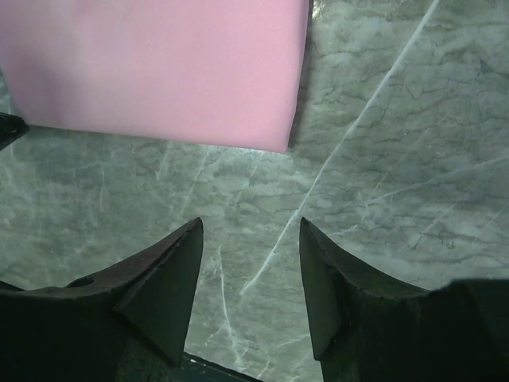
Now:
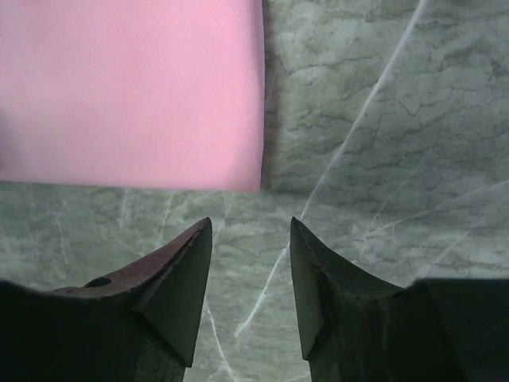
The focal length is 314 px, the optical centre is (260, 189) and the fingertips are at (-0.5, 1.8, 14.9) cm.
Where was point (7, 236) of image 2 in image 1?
[54, 182]
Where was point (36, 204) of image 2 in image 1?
[87, 154]
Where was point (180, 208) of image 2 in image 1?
[212, 166]
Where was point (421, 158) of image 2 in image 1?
[420, 136]
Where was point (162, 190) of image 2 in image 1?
[200, 147]
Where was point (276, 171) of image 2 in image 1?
[299, 138]
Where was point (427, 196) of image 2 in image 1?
[422, 171]
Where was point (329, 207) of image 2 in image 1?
[340, 174]
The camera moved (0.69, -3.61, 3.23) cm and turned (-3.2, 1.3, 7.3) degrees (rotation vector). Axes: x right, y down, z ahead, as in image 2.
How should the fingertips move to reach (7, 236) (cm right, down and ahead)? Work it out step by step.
Match in image 1: (54, 182)
Lens distortion: small
With the camera's turn undone = (54, 182) rotated by (3.2, -1.3, -7.3) degrees = (43, 191)
Parallax in y = 191 - 236 = -45 px
Pixels from centre = 191 - 189 = 2 px
Depth = (focal length × move down - pixels from centre × move ahead) / parallax = (314 × (-3.61) - 2 × 3.23) / (-45) = (-1133.54 - 6.46) / (-45) = -1140 / (-45) = 25.3 cm
Right of the camera ≈ -20.7 cm
Down from the camera ≈ 3.9 cm
Offset = (right, down, depth) - fingertips = (-20.7, 3.9, 25.3) - (-0.5, 1.8, 14.9) = (-20.2, 2.1, 10.4) cm
Would closing now pinch that exact spot? no
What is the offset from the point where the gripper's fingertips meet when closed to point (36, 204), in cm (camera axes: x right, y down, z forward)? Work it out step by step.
Match in image 1: (87, 154)
Lens distortion: small
With the camera's turn undone = (87, 154) rotated by (3.2, -1.3, -7.3) degrees = (72, 159)
Parallax in y = 159 - 204 = -45 px
Pixels from centre = 159 - 189 = -30 px
Depth = (focal length × move down - pixels from centre × move ahead) / parallax = (314 × (-3.61) - (-30) × 3.23) / (-45) = (-1133.54 - (-96.9)) / (-45) = -1036.64 / (-45) = 23.0 cm
Right of the camera ≈ -16.7 cm
Down from the camera ≈ 1.1 cm
Offset = (right, down, depth) - fingertips = (-16.7, 1.1, 23.0) - (-0.5, 1.8, 14.9) = (-16.2, -0.7, 8.1) cm
Would closing now pinch that exact spot? no
